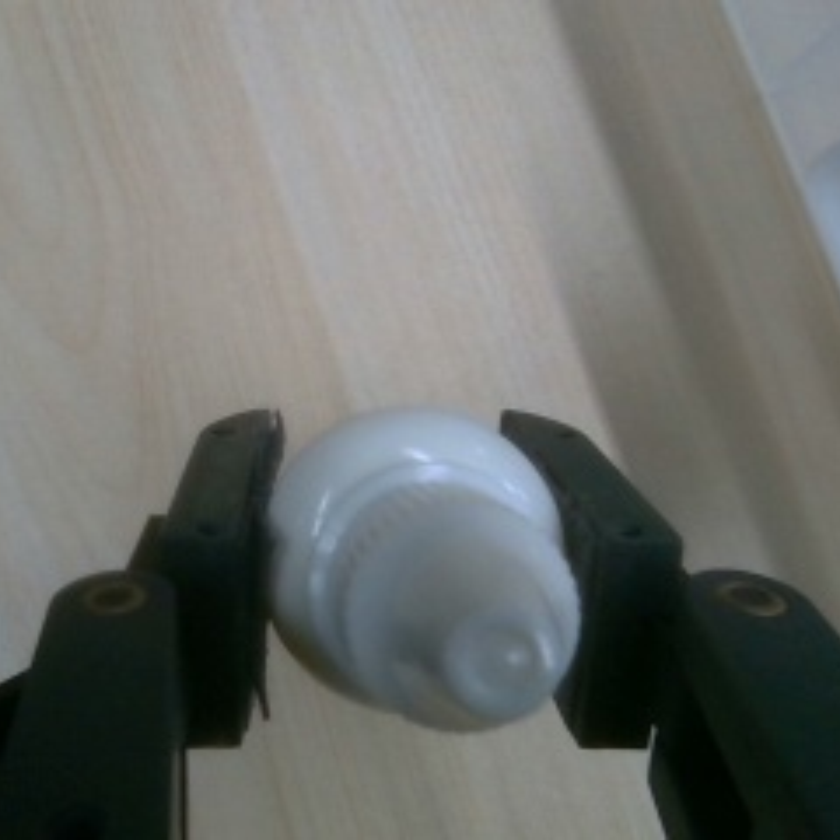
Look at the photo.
[request] Width across the small white bottle, please. Use centimetres. A rough figure will do.
[reply] 3 cm
[request] distance from camera to the small white bottle?
A. 7 cm
B. 4 cm
C. 2 cm
[reply] A
